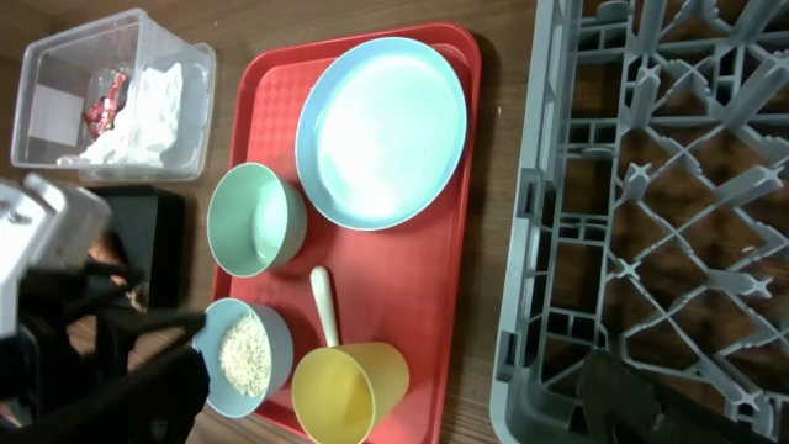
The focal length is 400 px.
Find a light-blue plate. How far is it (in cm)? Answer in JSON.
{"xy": [382, 122], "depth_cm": 39.1}
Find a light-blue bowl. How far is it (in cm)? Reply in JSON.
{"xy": [231, 402], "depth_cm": 42.6}
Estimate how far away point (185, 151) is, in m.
0.53
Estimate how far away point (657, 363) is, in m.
0.27
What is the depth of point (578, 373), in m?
0.29
